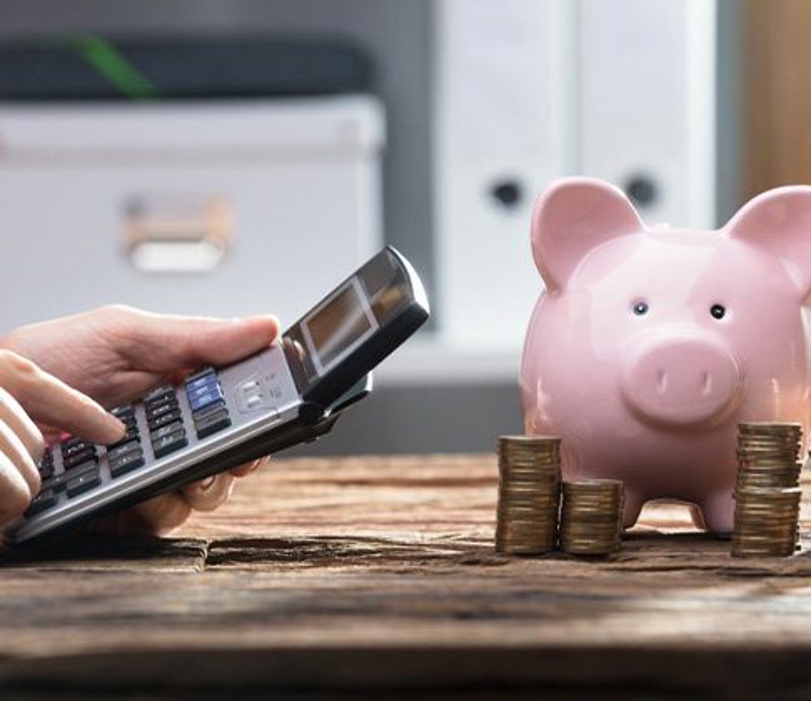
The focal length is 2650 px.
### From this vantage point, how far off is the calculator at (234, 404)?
around 95.3 cm

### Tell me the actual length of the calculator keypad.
around 8.3 cm

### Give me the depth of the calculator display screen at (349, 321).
around 95.3 cm

